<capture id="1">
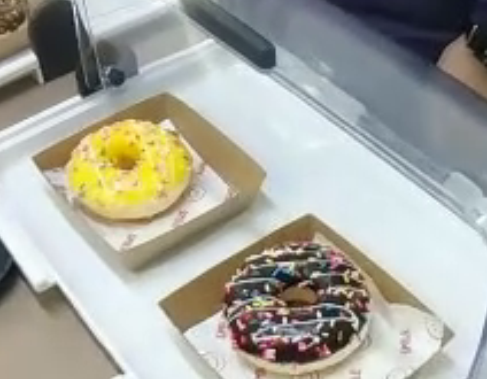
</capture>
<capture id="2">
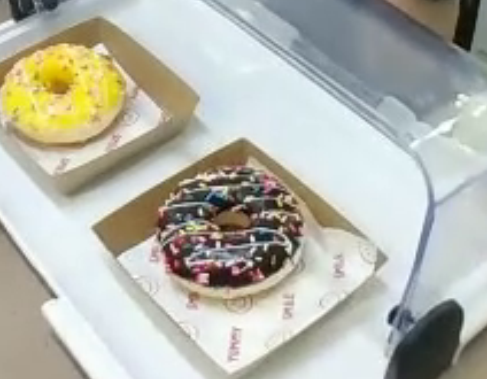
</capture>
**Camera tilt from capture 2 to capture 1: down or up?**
up

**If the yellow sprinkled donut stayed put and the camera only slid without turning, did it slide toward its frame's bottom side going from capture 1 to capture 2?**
yes

